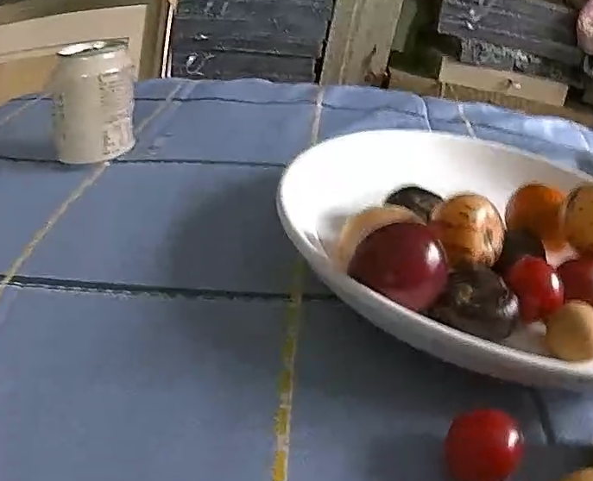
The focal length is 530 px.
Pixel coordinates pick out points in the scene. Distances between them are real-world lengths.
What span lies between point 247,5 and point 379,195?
1097mm

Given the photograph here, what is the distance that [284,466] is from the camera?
17.0cm

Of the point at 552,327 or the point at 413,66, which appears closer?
the point at 552,327

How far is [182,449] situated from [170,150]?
0.942ft

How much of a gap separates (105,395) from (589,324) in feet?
0.668

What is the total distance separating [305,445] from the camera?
0.586 feet

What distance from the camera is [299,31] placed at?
1.289 meters

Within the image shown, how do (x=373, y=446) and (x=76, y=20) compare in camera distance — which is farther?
(x=76, y=20)

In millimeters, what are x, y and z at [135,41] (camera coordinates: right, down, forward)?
(-397, -496, 1194)

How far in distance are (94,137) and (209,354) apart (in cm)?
23.3

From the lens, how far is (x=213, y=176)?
37.4cm

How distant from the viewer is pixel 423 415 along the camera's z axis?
0.634 ft

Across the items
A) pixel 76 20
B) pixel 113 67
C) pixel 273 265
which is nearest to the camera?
pixel 273 265

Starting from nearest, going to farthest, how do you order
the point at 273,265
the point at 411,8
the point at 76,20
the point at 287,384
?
the point at 287,384, the point at 273,265, the point at 76,20, the point at 411,8

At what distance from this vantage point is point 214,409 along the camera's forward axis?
0.192 metres

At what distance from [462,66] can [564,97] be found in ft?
0.959

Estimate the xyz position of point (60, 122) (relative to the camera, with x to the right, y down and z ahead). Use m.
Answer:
(-0.179, -0.096, 0.370)

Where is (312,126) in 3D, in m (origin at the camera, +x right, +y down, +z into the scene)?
(0.013, -0.105, 0.481)

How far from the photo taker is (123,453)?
17.1cm

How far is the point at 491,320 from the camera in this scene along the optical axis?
0.207 m

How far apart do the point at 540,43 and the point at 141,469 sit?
4.525ft

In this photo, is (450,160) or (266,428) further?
(450,160)

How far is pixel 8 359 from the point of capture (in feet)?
0.682
